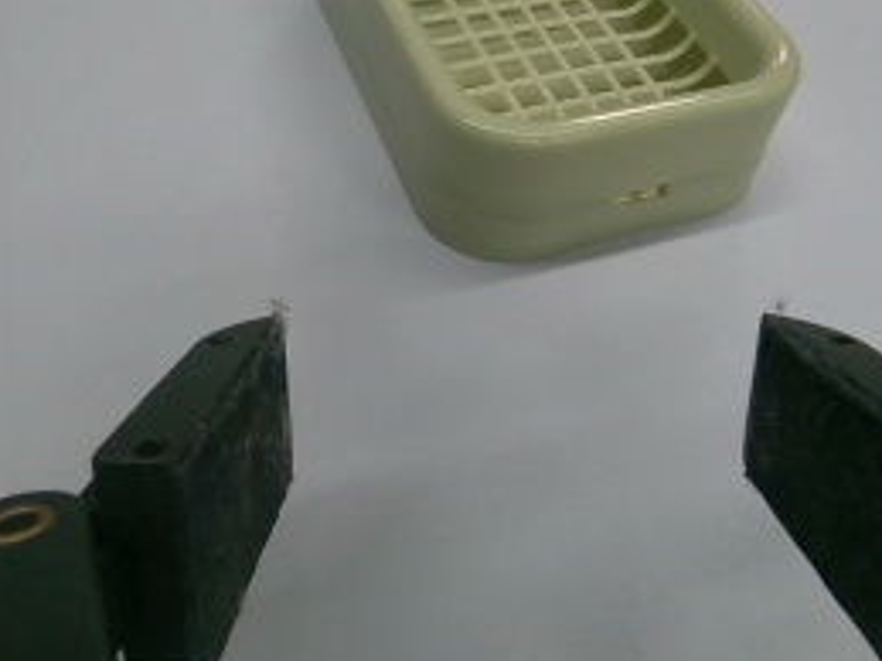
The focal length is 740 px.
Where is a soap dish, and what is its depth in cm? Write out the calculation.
Pixel: (556, 69)
Edge pixels: (359, 88), (795, 88)
Size in pixels = 795 - 359 = 436 px
Actual size ~ 9.9 cm
Distance from the camera = focal length * actual size / size in pixels = 740 * 9.9 / 436 = 16.8 cm
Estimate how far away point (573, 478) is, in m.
0.14
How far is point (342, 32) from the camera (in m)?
0.20
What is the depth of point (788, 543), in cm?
13.0
